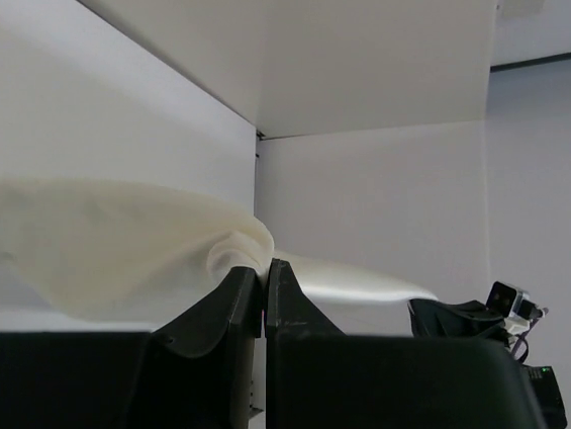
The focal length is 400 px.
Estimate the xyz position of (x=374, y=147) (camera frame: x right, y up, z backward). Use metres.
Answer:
(0.225, 0.170, -1.013)

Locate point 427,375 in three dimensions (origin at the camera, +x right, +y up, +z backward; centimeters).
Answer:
(1.1, -1.3, -3.2)

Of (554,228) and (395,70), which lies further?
(554,228)

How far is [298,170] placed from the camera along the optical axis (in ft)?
3.568

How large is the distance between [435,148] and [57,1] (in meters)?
0.797

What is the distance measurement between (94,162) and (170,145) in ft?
0.600

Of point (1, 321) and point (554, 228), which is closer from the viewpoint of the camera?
point (1, 321)

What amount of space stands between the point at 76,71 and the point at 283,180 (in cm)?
62.3

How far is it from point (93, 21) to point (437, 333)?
657 millimetres

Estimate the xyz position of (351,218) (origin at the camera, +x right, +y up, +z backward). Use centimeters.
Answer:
(16.5, -0.9, -100.8)

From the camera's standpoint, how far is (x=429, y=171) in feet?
3.111

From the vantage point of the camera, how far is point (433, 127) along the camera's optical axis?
3.152 feet

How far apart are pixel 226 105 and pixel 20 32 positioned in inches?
18.79

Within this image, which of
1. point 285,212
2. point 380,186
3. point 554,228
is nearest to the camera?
point 554,228

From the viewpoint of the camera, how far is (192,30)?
64.0 centimetres

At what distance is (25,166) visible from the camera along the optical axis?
485 mm

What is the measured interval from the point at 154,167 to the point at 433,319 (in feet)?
1.673

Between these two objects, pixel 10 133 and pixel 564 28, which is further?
pixel 564 28

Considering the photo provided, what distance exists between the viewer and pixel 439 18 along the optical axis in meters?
0.573

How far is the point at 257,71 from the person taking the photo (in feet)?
2.484

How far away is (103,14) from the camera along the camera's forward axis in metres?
0.607

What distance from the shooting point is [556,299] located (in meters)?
0.793

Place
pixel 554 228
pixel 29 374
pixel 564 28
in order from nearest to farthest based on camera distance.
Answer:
pixel 29 374 < pixel 564 28 < pixel 554 228
